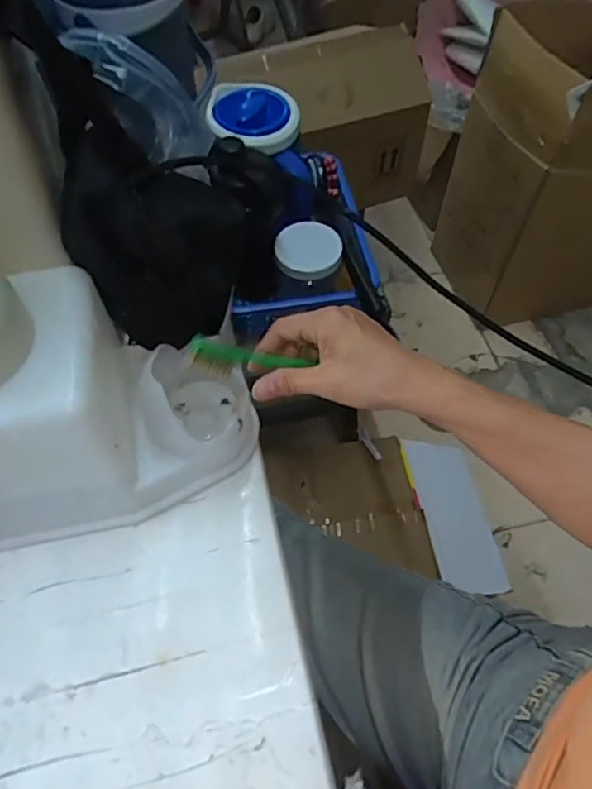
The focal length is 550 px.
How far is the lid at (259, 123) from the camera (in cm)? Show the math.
Opposite edges: (205, 118), (300, 118)
Real span ≈ 13.1 cm
Apparent span = 300 - 205 = 95 px
Depth = focal length * real span / apparent span = 550 * 13.1 / 95 = 75.8 cm
